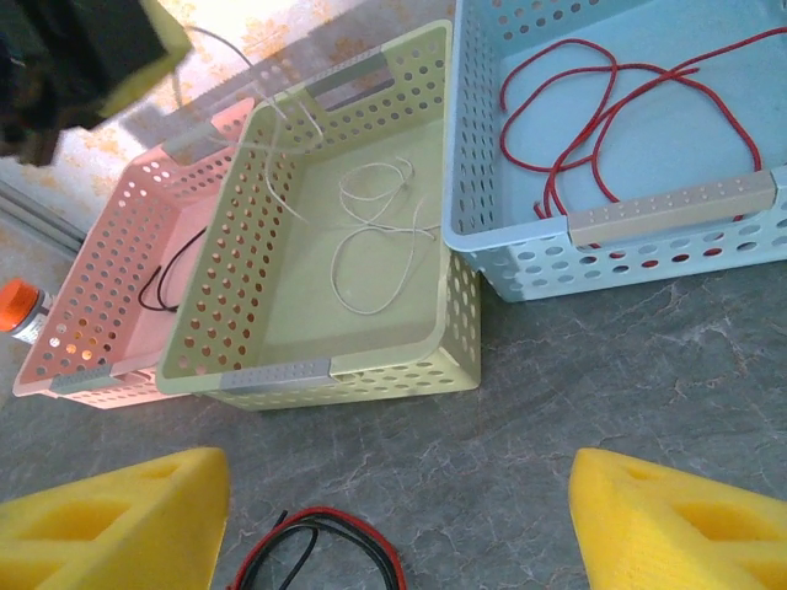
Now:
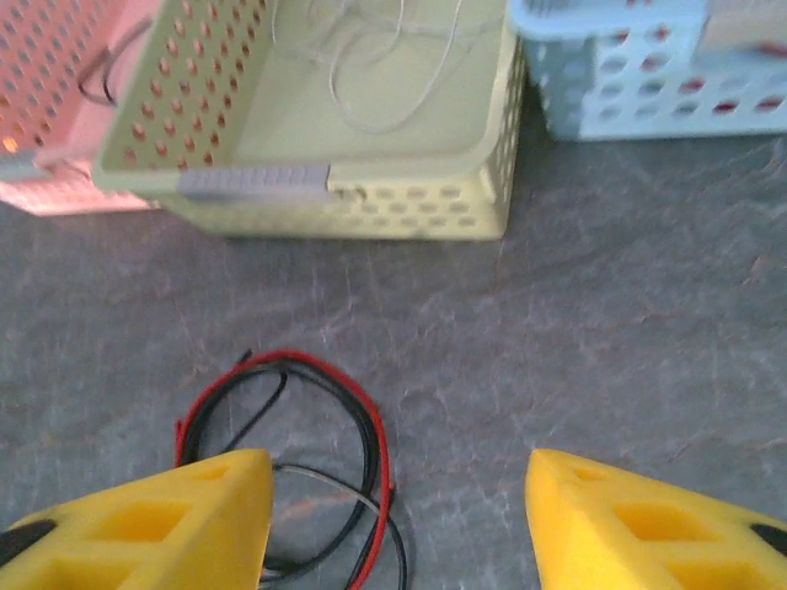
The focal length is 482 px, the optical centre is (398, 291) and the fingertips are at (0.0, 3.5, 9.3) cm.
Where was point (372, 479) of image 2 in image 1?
out of view
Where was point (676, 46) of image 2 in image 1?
[563, 242]
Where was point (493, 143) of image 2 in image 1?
[442, 329]
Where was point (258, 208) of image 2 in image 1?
[283, 390]
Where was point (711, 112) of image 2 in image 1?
[612, 272]
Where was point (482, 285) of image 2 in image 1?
[469, 430]
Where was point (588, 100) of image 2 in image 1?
[519, 276]
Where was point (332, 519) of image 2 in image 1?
out of view
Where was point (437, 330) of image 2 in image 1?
[437, 473]
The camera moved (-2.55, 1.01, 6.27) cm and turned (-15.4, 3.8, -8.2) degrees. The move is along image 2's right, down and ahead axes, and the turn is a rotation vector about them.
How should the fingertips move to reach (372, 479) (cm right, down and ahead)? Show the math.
Match in image 1: out of view, so can't triangulate
Depth ≈ 22.2 cm
Right of the camera = (x - centre x) × depth / focal length = (372 - 398) × 22.2 / 482 = -1.2 cm
Down from the camera = (y - centre y) × depth / focal length = (479 - 291) × 22.2 / 482 = 8.7 cm
Offset = (right, down, depth) - fingertips = (-1.2, 8.7, 22.2) - (0.0, 3.5, 9.3) = (-1.2, 5.2, 12.9) cm
Would closing now pinch that exact spot? no
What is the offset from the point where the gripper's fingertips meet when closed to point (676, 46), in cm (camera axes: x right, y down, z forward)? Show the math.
Match in image 1: (563, 242)
Lens distortion: small
With the camera's turn undone = (563, 242) rotated by (15.4, -3.8, 8.2) degrees = (551, 131)
Parallax in x = 551 - 676 = -125 px
Pixels from centre = 551 - 398 = 153 px
Depth = (focal length × move right - pixels from centre × move ahead) / parallax = (482 × (-2.55) - 153 × 6.27) / (-125) = (-1229.1 - 959.31) / (-125) = -2188.41 / (-125) = 17.5 cm
Right of the camera = (x - centre x) × depth / focal length = (676 - 398) × 17.5 / 482 = 10.1 cm
Down from the camera = (y - centre y) × depth / focal length = (46 - 291) × 17.5 / 482 = -8.9 cm
Offset = (right, down, depth) - fingertips = (10.1, -8.9, 17.5) - (0.0, 3.5, 9.3) = (10.1, -12.4, 8.2) cm
Would closing now pinch that exact spot? no
